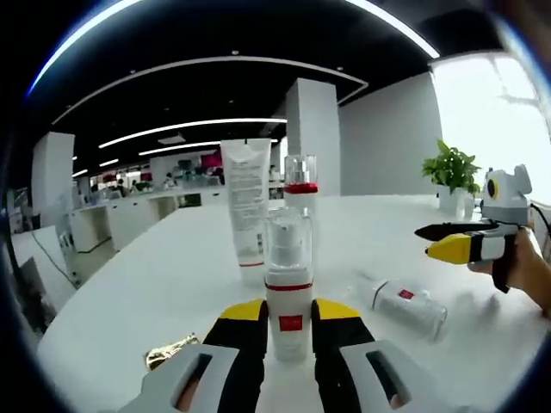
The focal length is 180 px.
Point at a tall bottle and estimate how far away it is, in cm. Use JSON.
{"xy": [287, 251], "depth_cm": 8.8}
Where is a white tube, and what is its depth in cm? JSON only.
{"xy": [245, 161], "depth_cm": 20.1}
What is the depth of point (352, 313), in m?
0.080
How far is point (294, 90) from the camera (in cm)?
270.8
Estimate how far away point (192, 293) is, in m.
0.206
